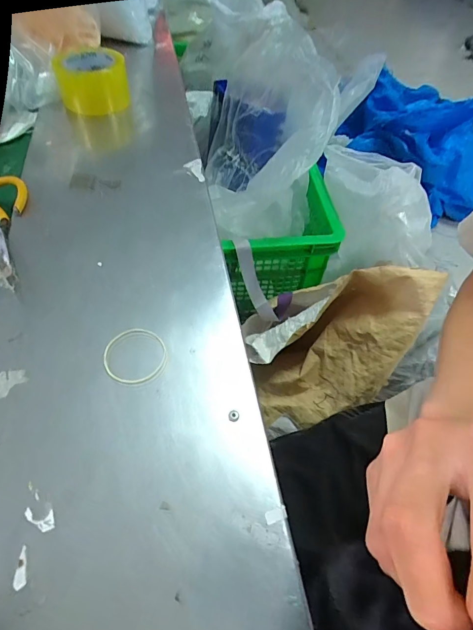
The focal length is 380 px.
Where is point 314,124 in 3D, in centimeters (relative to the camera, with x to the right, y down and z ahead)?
(14.1, -34.1, 67.4)

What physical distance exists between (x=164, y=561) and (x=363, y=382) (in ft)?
1.514

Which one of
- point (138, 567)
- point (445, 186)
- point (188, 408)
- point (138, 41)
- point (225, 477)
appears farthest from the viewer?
point (445, 186)

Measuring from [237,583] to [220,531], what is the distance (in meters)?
0.033

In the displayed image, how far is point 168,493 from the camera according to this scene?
0.279m

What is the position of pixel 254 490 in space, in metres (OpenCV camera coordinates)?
(0.014, 0.133, 0.283)

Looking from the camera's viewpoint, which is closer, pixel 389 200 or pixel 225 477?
pixel 225 477

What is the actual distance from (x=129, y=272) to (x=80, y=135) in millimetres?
360

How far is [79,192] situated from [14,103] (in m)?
0.240

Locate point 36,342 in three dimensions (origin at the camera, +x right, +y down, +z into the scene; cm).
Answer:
(-18.4, 2.5, 34.5)

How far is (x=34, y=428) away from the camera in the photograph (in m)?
0.300

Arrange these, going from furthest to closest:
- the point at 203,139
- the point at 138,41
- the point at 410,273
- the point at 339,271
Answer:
the point at 203,139
the point at 339,271
the point at 138,41
the point at 410,273

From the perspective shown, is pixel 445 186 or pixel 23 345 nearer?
pixel 23 345

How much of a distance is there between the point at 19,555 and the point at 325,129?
68.7 centimetres

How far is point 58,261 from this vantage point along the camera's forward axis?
0.404 meters

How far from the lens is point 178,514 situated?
10.69 inches

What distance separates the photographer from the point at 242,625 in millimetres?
237

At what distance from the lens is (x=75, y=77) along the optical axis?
1.803ft

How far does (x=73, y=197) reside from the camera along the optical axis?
0.469 metres

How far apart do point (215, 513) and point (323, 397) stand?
1.490 feet

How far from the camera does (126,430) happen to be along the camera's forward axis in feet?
0.998

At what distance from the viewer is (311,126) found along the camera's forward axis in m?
0.674

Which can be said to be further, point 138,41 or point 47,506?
point 138,41
